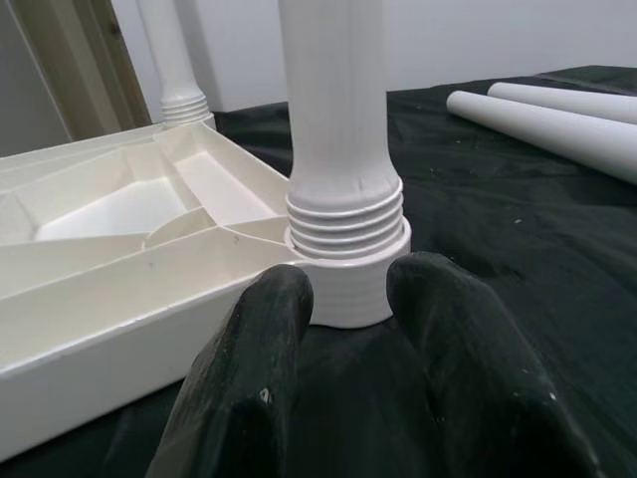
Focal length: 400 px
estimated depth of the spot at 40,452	5 in
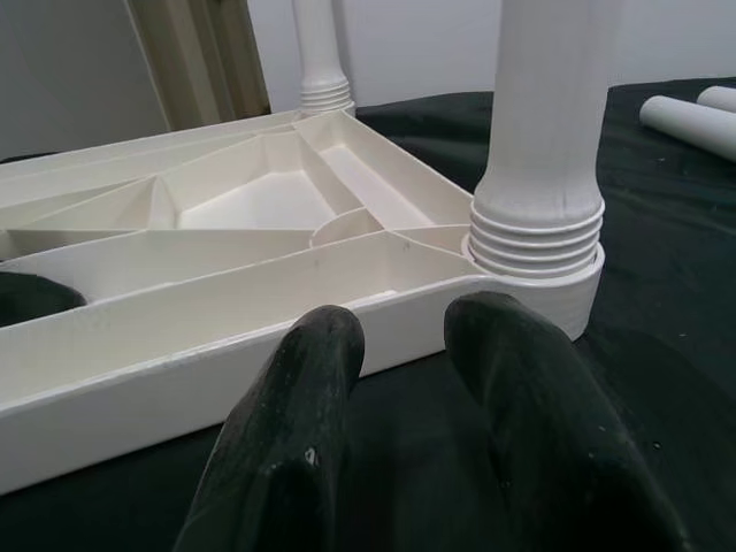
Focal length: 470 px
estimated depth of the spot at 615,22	5 in
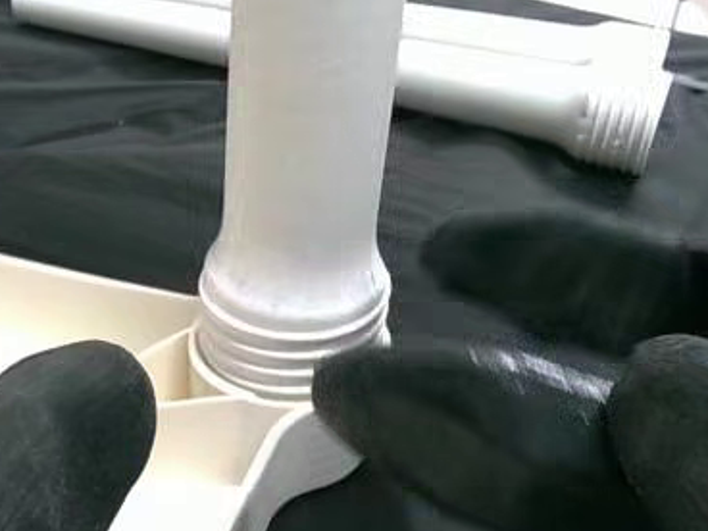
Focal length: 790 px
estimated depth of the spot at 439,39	20 in
